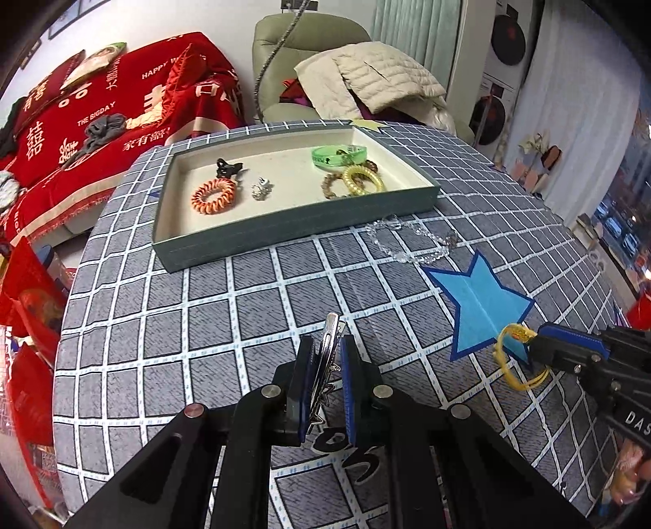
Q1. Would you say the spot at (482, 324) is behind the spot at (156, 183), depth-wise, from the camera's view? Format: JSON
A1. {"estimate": false}

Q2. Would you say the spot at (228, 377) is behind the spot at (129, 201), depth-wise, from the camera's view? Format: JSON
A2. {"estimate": false}

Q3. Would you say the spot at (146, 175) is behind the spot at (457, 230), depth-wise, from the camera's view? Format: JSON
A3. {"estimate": true}

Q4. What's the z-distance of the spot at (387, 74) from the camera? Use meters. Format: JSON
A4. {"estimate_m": 0.574}

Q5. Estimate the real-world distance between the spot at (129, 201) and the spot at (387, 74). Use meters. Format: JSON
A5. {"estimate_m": 0.767}

